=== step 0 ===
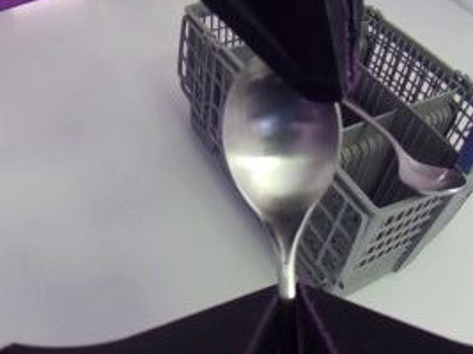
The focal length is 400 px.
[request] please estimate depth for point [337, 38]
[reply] The estimated depth of point [337, 38] from the camera is 7.8 centimeters.
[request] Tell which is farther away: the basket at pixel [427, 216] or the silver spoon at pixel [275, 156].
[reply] Between the basket at pixel [427, 216] and the silver spoon at pixel [275, 156], the more distant from the lens is the basket.
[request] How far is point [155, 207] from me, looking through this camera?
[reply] Point [155, 207] has a depth from the camera of 31.3 centimeters.
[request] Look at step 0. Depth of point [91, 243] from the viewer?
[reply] The camera depth at point [91, 243] is 28.8 centimeters.
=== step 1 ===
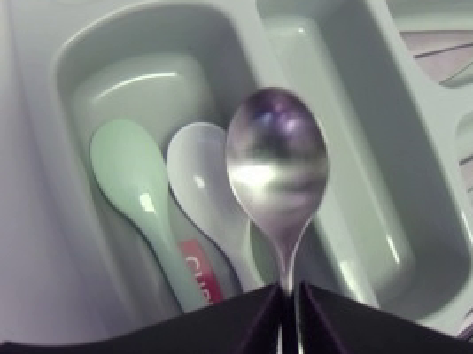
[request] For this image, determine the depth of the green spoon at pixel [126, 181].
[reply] The depth of the green spoon at pixel [126, 181] is 13.4 centimeters.
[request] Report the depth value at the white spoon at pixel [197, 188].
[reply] From the viewpoint of this photo, the white spoon at pixel [197, 188] is 14.1 centimeters away.
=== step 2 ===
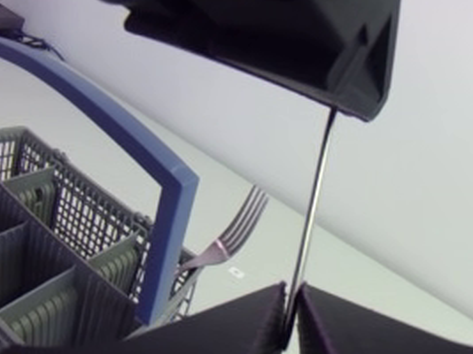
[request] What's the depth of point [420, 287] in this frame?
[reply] Point [420, 287] is at a depth of 66.5 centimeters.
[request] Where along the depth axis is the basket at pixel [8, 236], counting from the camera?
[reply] The camera depth at the basket at pixel [8, 236] is 23.0 centimeters.
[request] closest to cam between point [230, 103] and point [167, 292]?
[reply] Of point [230, 103] and point [167, 292], the one in front from the camera's view is point [167, 292].
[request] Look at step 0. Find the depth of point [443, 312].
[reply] Point [443, 312] appears at a camera distance of 25.9 centimeters.
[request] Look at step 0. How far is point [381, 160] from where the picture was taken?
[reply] The camera is separated from point [381, 160] by 24.9 centimeters.
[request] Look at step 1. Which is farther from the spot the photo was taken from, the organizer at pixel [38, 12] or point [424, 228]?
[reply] Of the pair the organizer at pixel [38, 12] and point [424, 228], the one farther out is point [424, 228].
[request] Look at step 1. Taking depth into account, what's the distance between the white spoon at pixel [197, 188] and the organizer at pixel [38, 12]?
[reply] The direct distance between the white spoon at pixel [197, 188] and the organizer at pixel [38, 12] works out to 8.1 centimeters.
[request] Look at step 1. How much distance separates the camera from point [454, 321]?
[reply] The range from the camera to point [454, 321] is 11.6 centimeters.
